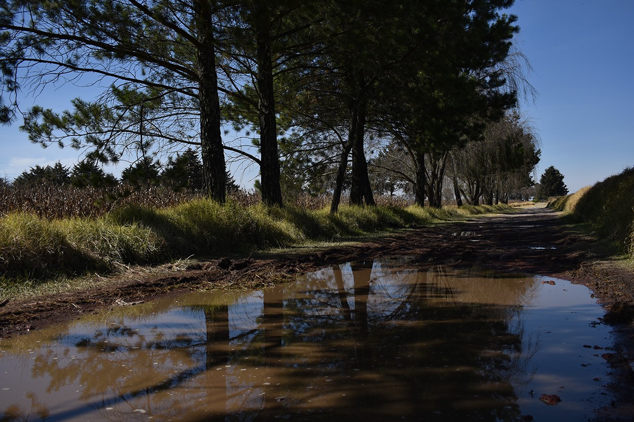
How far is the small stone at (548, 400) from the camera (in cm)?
289.0
